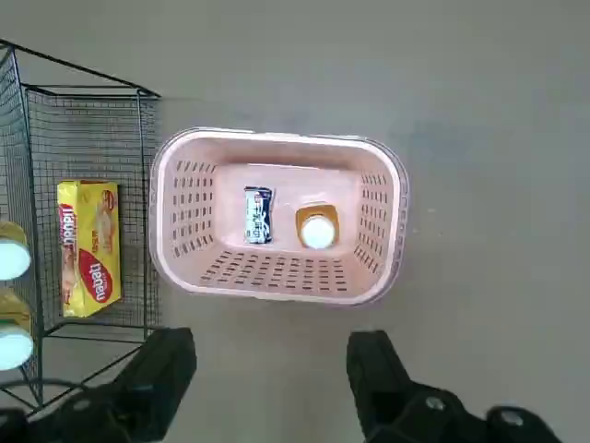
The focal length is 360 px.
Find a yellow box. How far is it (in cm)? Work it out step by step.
Position in the image: (88, 245)
Endpoints: (87, 181), (93, 315)
Size in pixels = sqrt((93 - 87)^2 + (315 - 181)^2) = 134 px
Physical size: about 20.3 cm
Distance = focal length * physical size / size in pixels = 360 * 20.3 / 134 = 54.5 cm
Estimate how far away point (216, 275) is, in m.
0.478
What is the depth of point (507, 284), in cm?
58.4
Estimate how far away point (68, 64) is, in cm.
40.5
